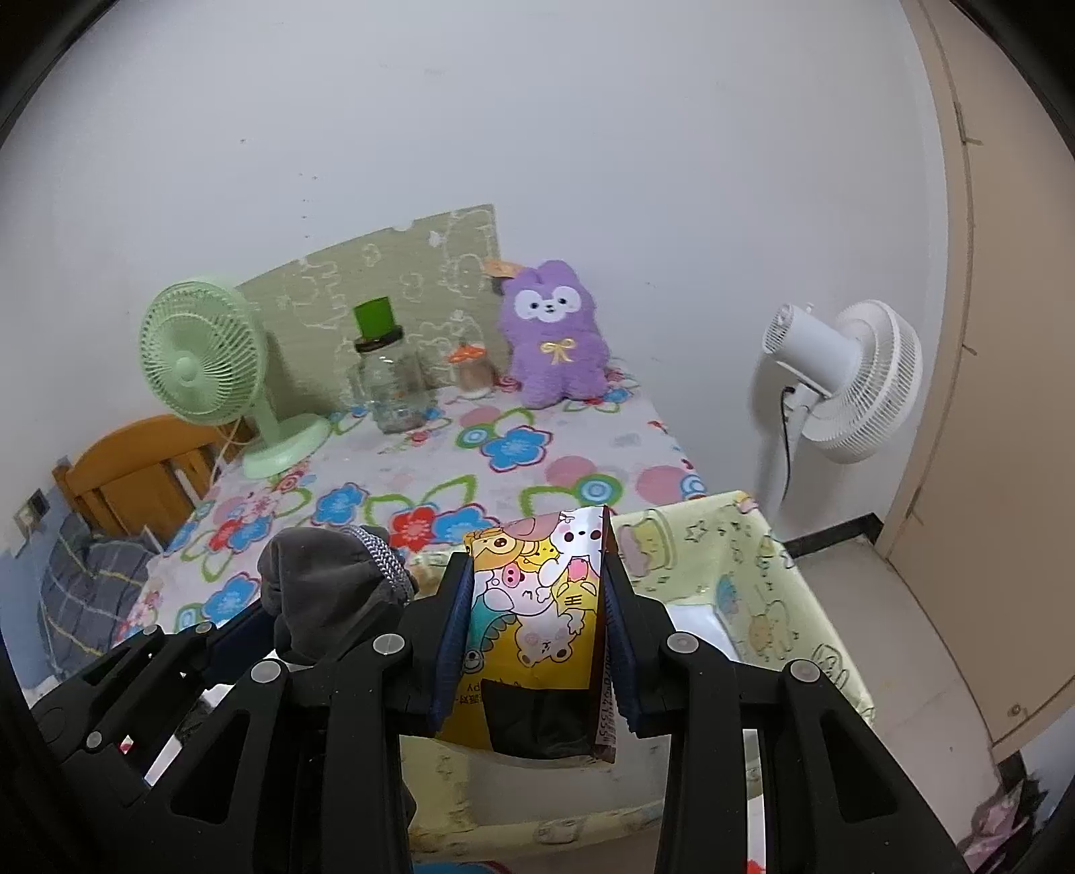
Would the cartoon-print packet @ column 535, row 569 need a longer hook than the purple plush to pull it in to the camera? no
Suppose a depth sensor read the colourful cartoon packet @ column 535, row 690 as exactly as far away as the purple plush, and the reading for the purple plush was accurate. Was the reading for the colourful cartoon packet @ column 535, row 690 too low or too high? too high
